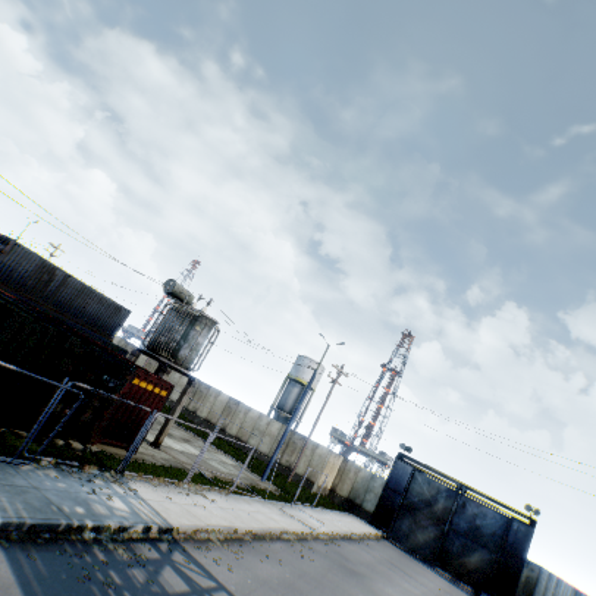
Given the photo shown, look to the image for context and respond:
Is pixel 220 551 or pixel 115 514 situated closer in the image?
pixel 115 514

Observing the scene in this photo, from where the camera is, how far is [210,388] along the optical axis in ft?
150

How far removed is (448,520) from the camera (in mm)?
37244

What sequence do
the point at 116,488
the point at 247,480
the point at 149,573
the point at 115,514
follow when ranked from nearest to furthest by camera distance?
the point at 149,573, the point at 115,514, the point at 116,488, the point at 247,480

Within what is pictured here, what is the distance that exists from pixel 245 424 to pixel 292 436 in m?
4.71

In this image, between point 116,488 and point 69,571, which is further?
point 116,488

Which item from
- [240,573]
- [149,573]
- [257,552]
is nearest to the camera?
[149,573]

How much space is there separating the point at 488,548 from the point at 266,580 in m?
28.7

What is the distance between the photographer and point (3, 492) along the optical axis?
9.92m

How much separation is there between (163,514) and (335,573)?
820 centimetres

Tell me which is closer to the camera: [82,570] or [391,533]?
[82,570]

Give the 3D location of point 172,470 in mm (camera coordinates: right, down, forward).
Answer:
(-5172, 7165, 20188)

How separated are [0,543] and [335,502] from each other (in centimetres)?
3573

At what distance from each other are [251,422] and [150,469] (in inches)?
988

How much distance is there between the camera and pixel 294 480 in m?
39.3

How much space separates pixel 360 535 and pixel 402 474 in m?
9.69

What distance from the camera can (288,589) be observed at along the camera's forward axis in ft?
45.5

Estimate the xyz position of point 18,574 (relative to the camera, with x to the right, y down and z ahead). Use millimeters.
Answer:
(-4408, 4374, 7864)

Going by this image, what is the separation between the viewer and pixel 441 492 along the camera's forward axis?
125 ft

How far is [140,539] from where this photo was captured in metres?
11.8

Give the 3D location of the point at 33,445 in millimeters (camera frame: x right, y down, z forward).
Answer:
(-7456, 4160, 13806)

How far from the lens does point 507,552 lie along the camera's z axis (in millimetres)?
34979

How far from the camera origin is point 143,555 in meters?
11.0
